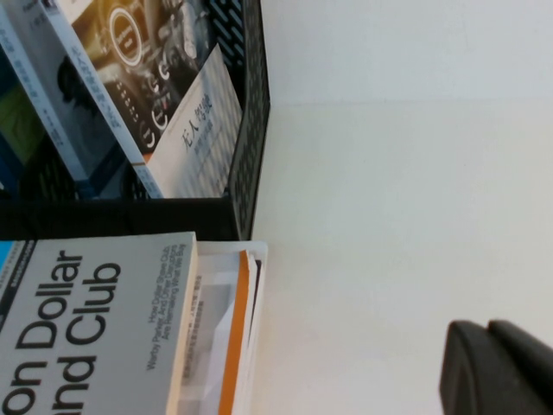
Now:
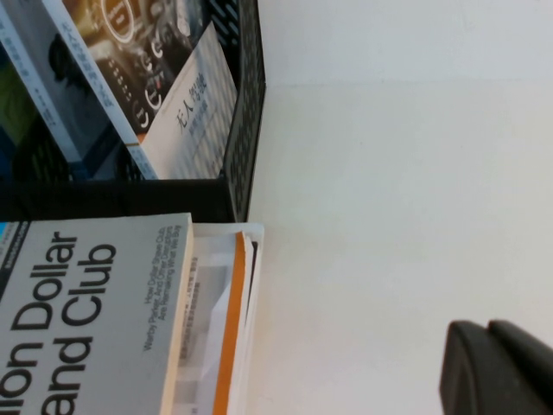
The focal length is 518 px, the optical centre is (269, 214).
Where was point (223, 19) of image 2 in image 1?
[229, 41]
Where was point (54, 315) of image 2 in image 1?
[59, 334]
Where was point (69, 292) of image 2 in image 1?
[74, 311]
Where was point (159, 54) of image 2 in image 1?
[166, 76]
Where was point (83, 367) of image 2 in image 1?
[86, 386]
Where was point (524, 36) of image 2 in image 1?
[525, 57]
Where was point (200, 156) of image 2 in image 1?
[204, 175]
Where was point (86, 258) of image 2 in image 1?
[91, 277]
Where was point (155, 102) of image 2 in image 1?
[161, 122]
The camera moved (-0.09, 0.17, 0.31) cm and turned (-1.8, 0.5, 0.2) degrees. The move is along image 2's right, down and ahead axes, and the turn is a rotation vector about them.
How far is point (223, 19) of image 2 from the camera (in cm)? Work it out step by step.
Same point in image 1: (229, 41)
Lens distortion: small
With the camera's turn undone = (229, 41) rotated by (1.8, -0.5, -0.2) degrees = (223, 23)
Disparity in y = 23 - 19 = 4 px, too small to triangulate
Depth by eye ≈ 56.4 cm
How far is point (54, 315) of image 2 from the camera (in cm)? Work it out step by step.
Same point in image 1: (59, 334)
Lens distortion: small
With the camera's turn undone = (59, 334) rotated by (1.8, -0.5, -0.2) degrees = (56, 318)
Disparity in y = 318 - 315 = 3 px, too small to triangulate
Depth by eye ≈ 30.1 cm
